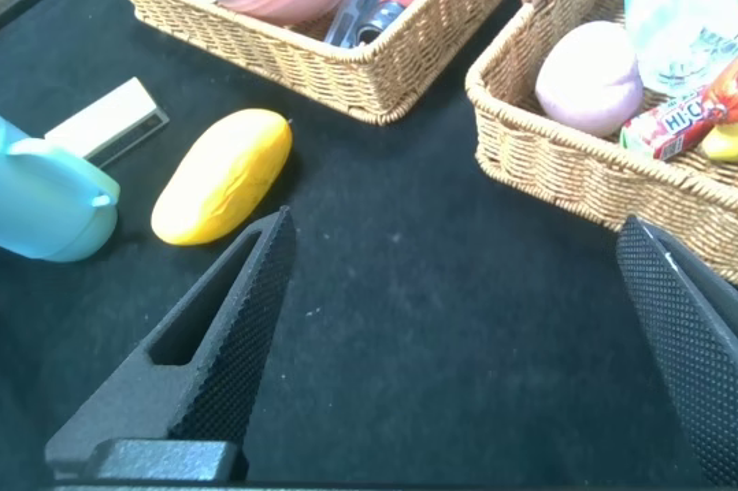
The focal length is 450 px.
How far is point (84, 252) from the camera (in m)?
0.325
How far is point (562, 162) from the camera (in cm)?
24.7
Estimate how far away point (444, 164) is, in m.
0.315
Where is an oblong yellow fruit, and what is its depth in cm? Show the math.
Location: (223, 177)
Endpoints: (179, 245), (269, 109)
Apparent span = sqrt((269 - 179)**2 + (245 - 109)**2) = 163 px
Actual span ~ 11.6 cm
Distance from the camera = focal length * actual span / apparent span = 450 * 11.6 / 163 = 32.0 cm
